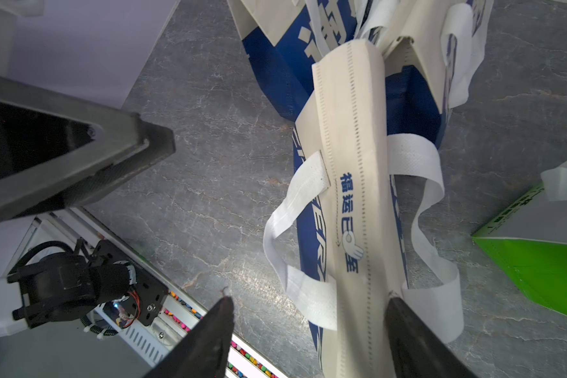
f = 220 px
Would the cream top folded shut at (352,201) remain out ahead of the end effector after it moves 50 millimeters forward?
no
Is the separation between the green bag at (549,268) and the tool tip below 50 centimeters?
yes
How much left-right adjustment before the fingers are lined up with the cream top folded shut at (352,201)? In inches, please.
My estimate is 1 inch right.
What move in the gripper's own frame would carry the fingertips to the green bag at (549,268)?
It's 237 millimeters right, 74 millimeters down and 98 millimeters forward.
